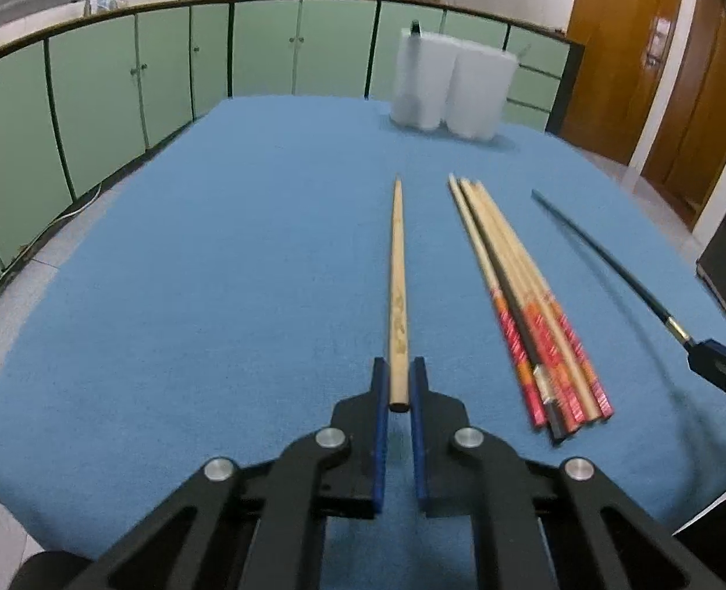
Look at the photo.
**Question:** What distance is the plain wooden chopstick at (x=397, y=262) from the camera at? Answer in a sentence.
**Answer:** From the lens, the plain wooden chopstick at (x=397, y=262) is about 186 mm away.

**Question:** What's the range from the camera to pixel (x=501, y=178)? Answer in a sentence.
**Answer:** From the look of it, pixel (x=501, y=178) is 328 mm from the camera.

**Question:** What's the range from the camera to pixel (x=397, y=457)? Answer in a sentence.
**Answer:** The distance between the camera and pixel (x=397, y=457) comes out to 131 mm.

**Question:** depth check: pixel (x=433, y=544) vs pixel (x=523, y=323), which is farther
Answer in a sentence.
**Answer:** When pixel (x=433, y=544) and pixel (x=523, y=323) are compared by camera distance, the farther is pixel (x=523, y=323).

**Question:** What's the distance to pixel (x=328, y=575) from the camera position? Answer in a sentence.
**Answer:** Looking through the camera, pixel (x=328, y=575) is about 96 mm away.

**Question:** How far is pixel (x=522, y=441) from where the picture was taken? Answer in a sentence.
**Answer:** The camera is separated from pixel (x=522, y=441) by 137 mm.

**Question:** What distance is pixel (x=576, y=235) from the camera at? Answer in a sentence.
**Answer:** From where the picture was taken, pixel (x=576, y=235) is about 267 mm away.

**Question:** distance from pixel (x=522, y=441) to the plain wooden chopstick at (x=397, y=262)? Answer in a sentence.
**Answer:** The distance separating pixel (x=522, y=441) and the plain wooden chopstick at (x=397, y=262) is roughly 109 mm.

